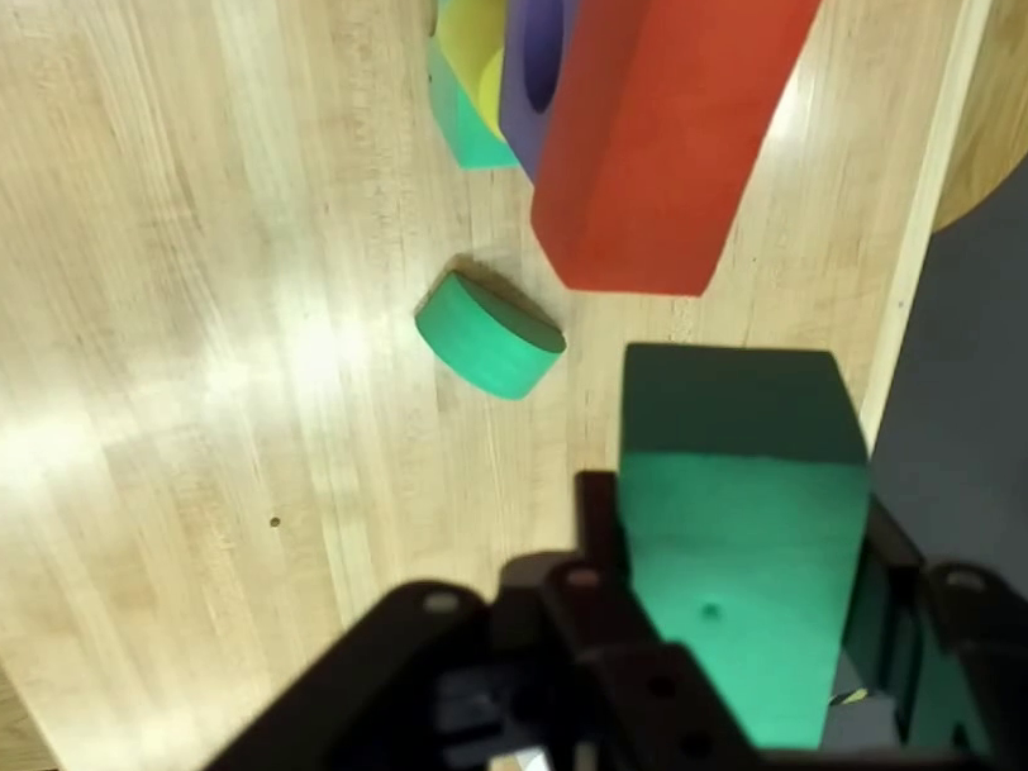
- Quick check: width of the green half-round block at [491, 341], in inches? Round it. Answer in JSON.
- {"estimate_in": 2}
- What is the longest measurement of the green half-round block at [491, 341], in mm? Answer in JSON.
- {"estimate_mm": 74}
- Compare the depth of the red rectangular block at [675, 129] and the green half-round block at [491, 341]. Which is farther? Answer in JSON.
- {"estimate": "green half-round block"}
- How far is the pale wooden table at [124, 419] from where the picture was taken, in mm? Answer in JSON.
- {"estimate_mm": 499}
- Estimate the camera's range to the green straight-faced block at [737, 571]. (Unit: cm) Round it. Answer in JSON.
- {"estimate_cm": 15}
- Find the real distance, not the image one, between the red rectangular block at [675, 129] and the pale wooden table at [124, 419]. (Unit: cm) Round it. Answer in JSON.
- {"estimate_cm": 40}
